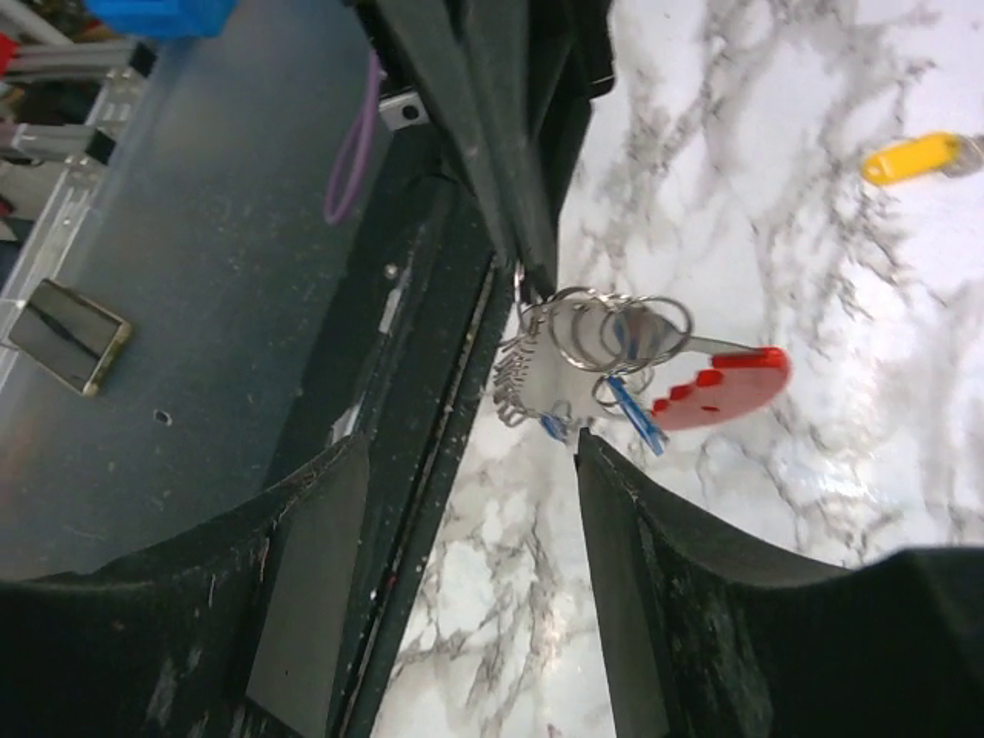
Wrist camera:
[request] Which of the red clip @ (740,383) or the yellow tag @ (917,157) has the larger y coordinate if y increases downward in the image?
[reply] the red clip
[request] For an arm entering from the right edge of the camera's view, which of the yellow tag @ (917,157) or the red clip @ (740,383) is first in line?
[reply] the yellow tag
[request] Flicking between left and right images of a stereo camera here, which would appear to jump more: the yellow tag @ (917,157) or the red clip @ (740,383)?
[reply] the red clip
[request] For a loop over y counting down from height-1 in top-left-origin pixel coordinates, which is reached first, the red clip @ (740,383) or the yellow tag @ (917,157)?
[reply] the red clip
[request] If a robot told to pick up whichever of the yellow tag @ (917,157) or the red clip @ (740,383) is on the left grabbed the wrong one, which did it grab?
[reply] the yellow tag
